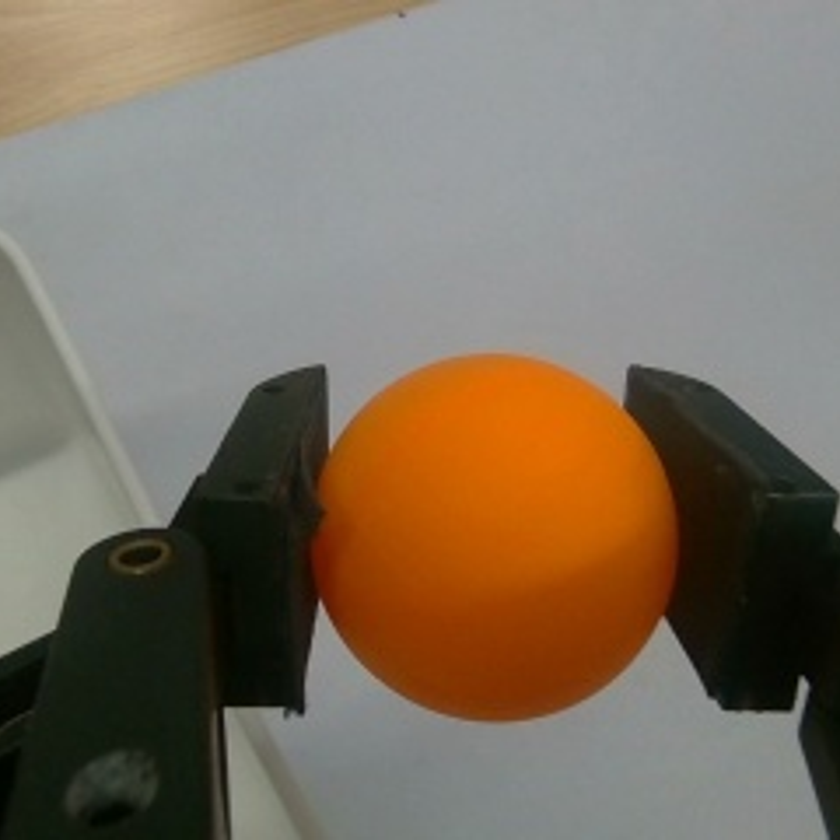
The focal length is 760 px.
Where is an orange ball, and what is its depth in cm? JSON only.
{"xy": [495, 551], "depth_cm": 8.0}
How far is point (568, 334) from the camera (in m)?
0.282
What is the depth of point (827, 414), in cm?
28.8
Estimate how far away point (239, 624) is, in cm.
8.0
